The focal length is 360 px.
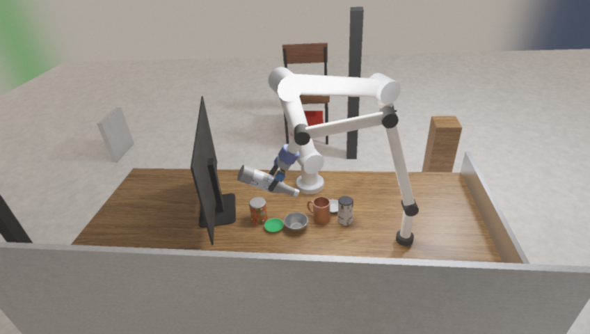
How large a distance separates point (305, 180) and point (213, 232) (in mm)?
530

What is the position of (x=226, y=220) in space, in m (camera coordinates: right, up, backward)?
(-0.314, -0.244, -1.653)

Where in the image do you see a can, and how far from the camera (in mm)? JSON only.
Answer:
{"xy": [345, 210], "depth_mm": 1538}

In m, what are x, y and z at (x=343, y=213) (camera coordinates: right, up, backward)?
(0.208, -0.202, -1.552)

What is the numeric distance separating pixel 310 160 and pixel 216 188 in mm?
451

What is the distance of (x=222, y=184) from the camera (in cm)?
190.0

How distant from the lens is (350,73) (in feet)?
9.150

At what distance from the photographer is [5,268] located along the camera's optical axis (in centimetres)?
113.3

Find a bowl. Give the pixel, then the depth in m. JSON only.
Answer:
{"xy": [296, 221], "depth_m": 1.622}

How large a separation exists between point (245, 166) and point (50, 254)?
63.8 cm

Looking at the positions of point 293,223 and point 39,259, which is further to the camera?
point 293,223

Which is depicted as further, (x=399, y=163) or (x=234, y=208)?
(x=234, y=208)

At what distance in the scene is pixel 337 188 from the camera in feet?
5.936

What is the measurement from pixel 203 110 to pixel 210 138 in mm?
164

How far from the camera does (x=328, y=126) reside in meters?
1.175

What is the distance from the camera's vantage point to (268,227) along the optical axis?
160.7cm

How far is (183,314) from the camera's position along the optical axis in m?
1.174

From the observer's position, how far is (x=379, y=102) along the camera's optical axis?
1.663m

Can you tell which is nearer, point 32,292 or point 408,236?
point 32,292
